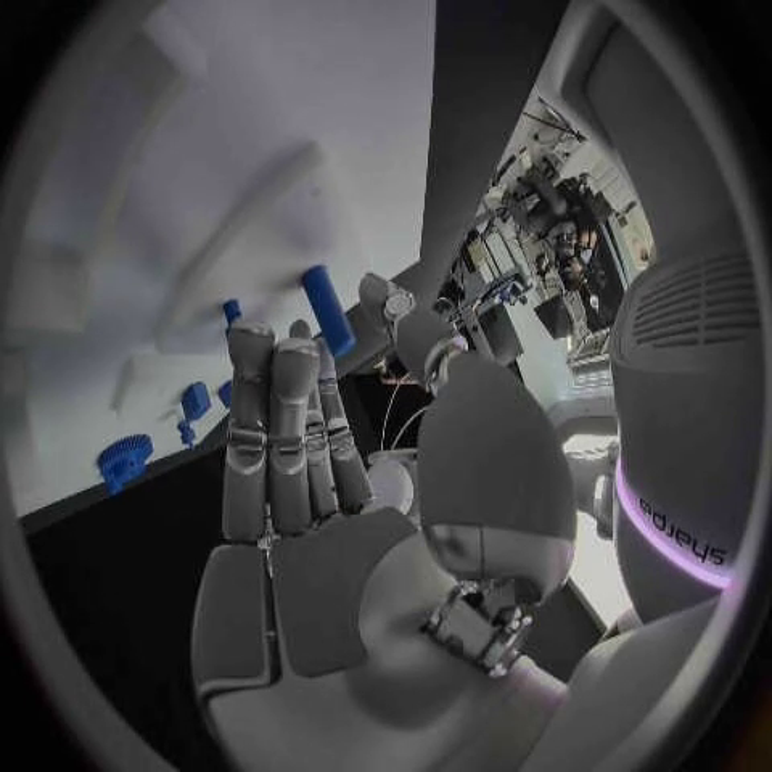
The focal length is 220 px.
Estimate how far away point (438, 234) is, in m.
0.184
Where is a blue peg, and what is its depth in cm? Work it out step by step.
Location: (328, 311)
Opposite edges: (315, 317), (342, 305)
Apparent size = √((342 − 315)² + (317 − 305)²) = 30 px
Physical size ≈ 1.5 cm
Depth = focal length × physical size / apparent size = 220 × 1.5 / 30 = 11.0 cm
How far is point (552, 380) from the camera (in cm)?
293.3
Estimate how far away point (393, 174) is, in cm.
8.9
